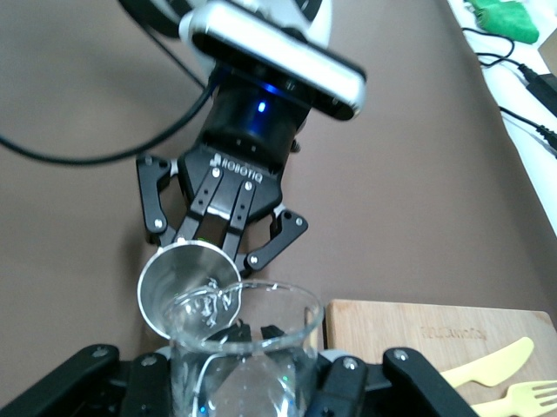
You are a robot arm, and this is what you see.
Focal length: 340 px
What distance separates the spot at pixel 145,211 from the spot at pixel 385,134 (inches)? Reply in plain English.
roughly 14 inches
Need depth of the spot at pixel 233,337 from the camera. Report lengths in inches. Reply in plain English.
Somewhere near 5 inches.
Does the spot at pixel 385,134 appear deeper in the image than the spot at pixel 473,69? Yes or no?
no
